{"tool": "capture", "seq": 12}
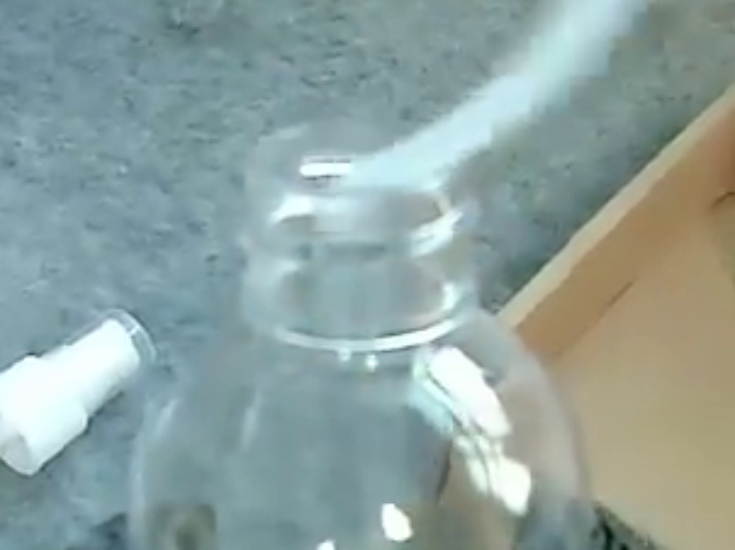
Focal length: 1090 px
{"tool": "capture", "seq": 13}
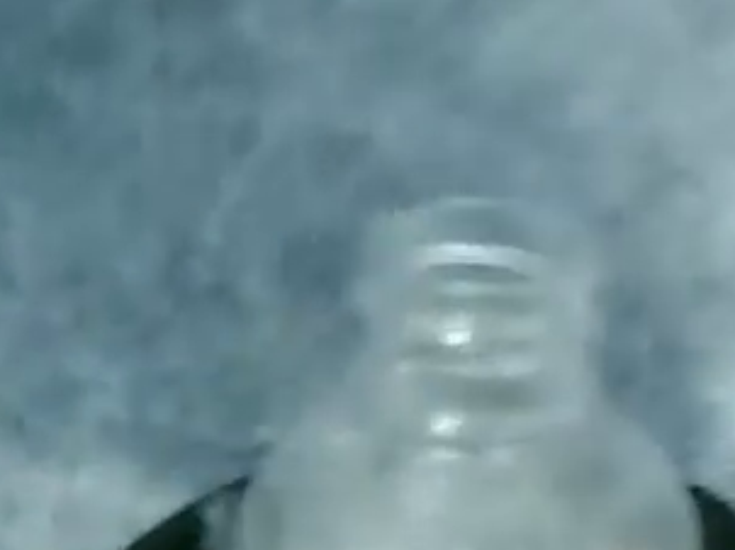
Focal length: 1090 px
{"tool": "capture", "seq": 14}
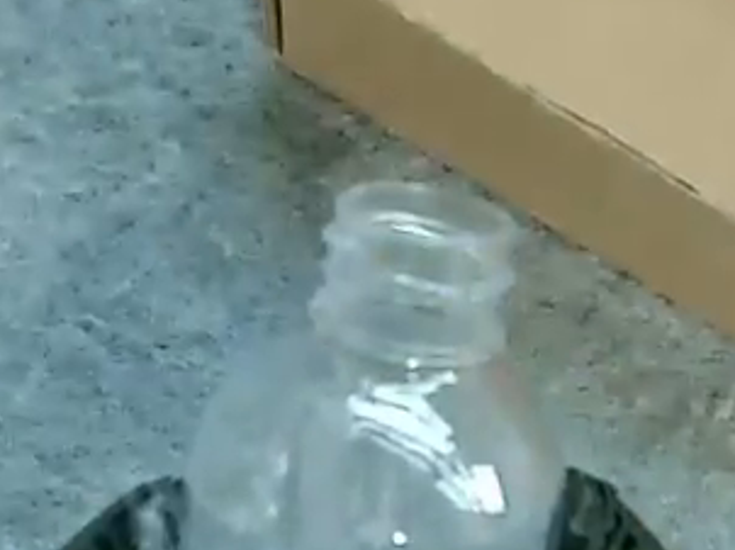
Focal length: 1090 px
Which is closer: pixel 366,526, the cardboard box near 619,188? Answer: pixel 366,526
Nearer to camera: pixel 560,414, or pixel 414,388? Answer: pixel 414,388
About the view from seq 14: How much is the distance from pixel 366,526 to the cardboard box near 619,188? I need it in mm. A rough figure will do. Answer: 73 millimetres
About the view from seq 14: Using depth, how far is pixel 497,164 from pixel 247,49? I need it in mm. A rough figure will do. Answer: 55 millimetres
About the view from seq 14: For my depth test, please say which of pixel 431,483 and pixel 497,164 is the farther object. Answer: pixel 497,164
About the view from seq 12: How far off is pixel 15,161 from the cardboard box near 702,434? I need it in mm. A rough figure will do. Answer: 209 millimetres
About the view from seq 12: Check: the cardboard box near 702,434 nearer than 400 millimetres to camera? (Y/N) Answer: Y
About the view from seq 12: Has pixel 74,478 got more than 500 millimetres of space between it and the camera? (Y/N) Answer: N
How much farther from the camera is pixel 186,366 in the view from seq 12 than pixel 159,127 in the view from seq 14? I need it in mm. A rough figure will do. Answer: 78 millimetres
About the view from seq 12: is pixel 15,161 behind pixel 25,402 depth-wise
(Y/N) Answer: Y
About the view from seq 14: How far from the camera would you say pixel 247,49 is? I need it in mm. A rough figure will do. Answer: 211 millimetres
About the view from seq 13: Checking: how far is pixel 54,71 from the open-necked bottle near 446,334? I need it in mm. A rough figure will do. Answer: 45 millimetres
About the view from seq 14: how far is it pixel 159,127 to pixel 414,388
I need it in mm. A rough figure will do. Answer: 94 millimetres
